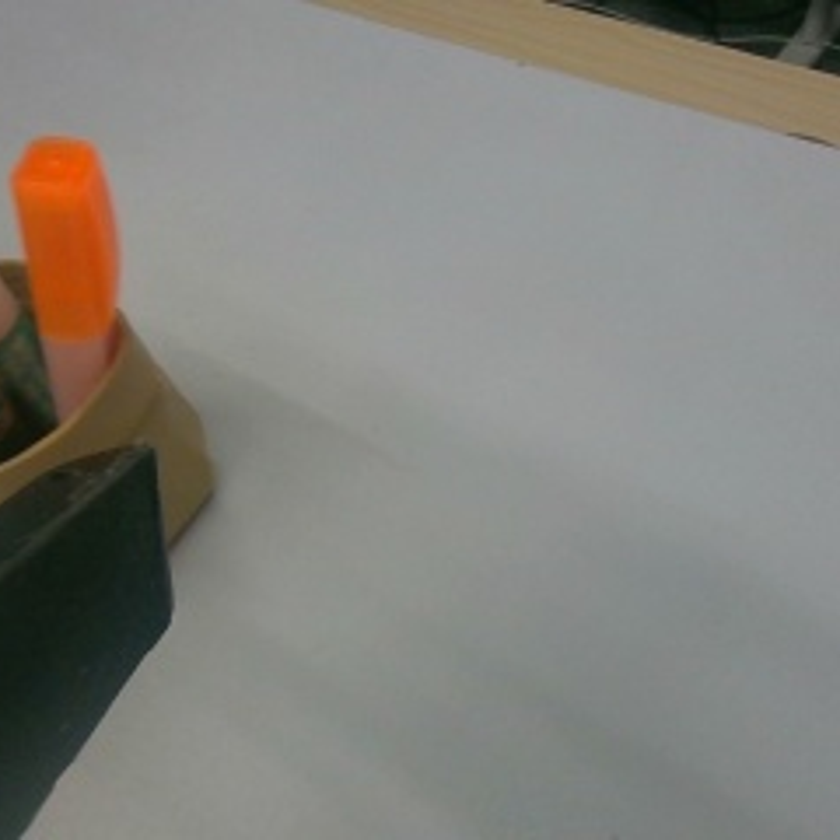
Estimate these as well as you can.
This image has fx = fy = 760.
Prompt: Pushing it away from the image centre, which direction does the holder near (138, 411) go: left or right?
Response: left

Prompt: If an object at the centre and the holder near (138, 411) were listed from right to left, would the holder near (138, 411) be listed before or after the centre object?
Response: after

